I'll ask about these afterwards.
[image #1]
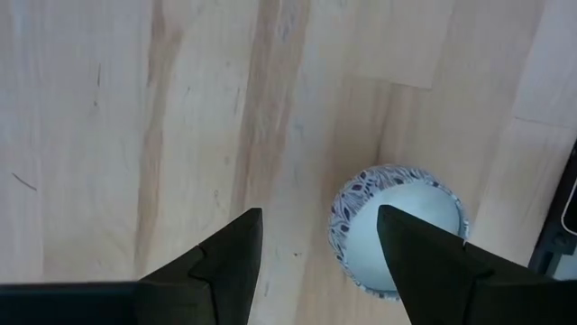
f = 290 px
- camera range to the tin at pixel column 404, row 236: 8.5 cm
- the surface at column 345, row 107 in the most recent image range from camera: 15.0 cm
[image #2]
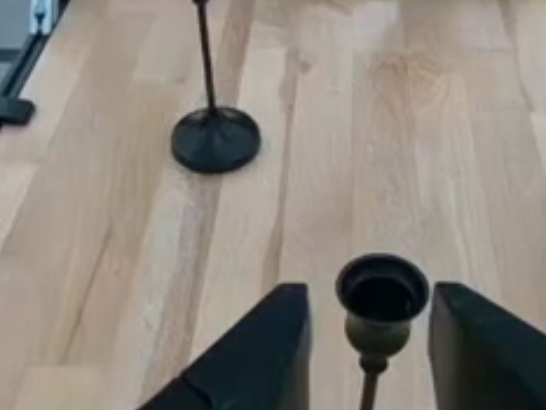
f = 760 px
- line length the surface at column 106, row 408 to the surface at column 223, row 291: 10.2 cm
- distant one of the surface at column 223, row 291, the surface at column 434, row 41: the surface at column 434, row 41
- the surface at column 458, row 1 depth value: 73.5 cm
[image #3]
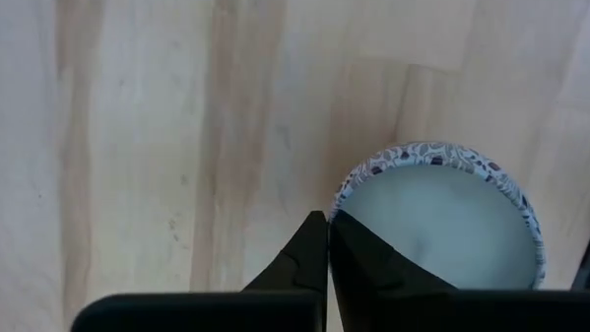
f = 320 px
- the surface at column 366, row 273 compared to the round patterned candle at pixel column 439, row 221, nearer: the surface at column 366, row 273
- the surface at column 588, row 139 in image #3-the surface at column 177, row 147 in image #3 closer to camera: the surface at column 177, row 147 in image #3
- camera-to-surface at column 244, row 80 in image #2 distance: 64.9 cm
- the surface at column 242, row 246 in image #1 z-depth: 7.7 cm
